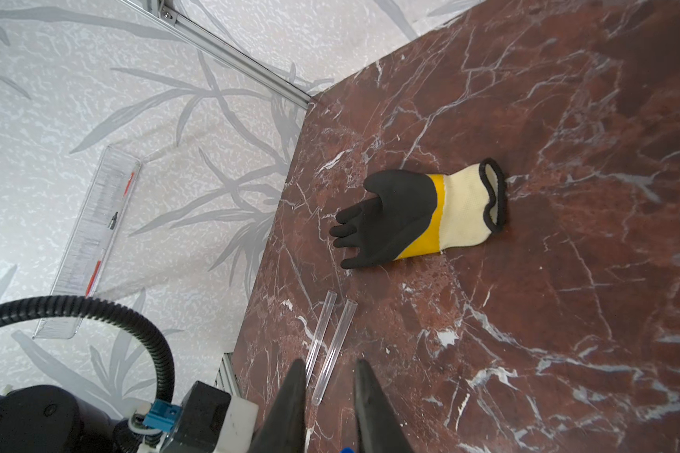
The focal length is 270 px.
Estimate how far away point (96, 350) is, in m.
0.617
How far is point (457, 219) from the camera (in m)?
0.272
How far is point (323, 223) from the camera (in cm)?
50.1
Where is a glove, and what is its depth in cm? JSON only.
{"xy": [429, 212], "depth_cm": 29.1}
